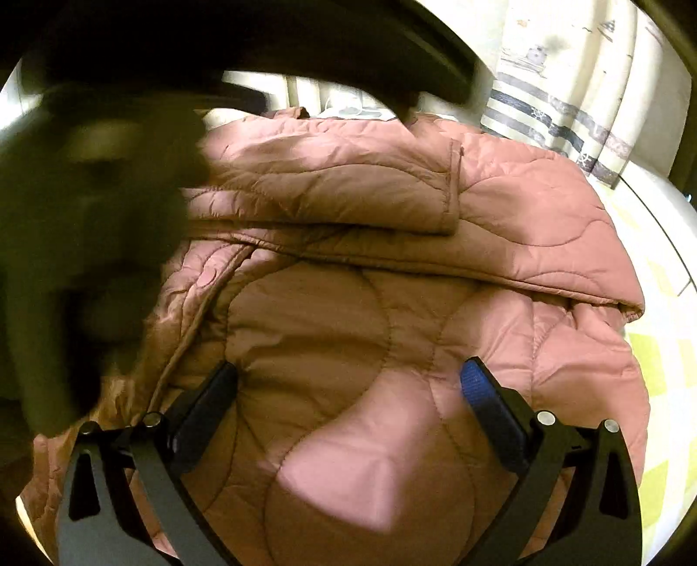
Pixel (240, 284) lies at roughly 14 centimeters from the camera.
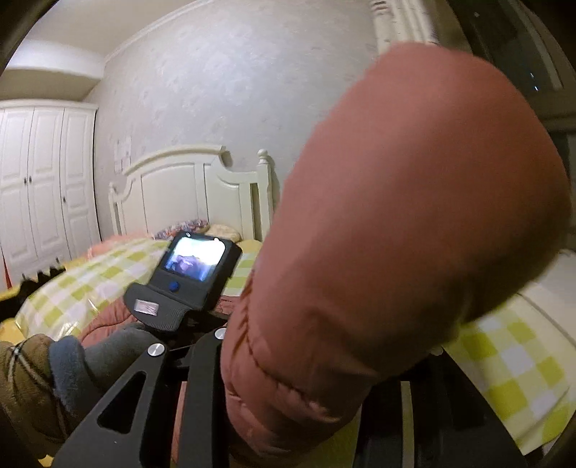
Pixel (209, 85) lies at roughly 122 centimeters from the camera.
